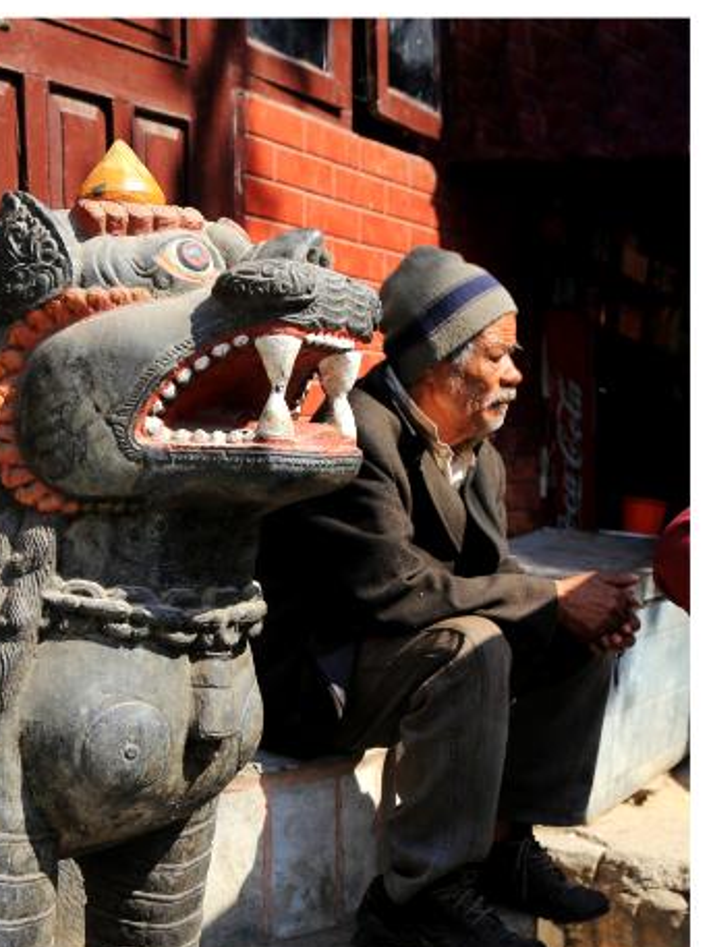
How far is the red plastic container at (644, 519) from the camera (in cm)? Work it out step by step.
Edge pixels: (621, 516), (666, 516)
Real span ≈ 22.0 cm
Apparent span = 666 − 621 = 45 px
Focal length ≈ 1390 px
Distance from the camera = focal length × real span ÷ apparent span = 1390 × 22.0 ÷ 45 = 679.6 cm
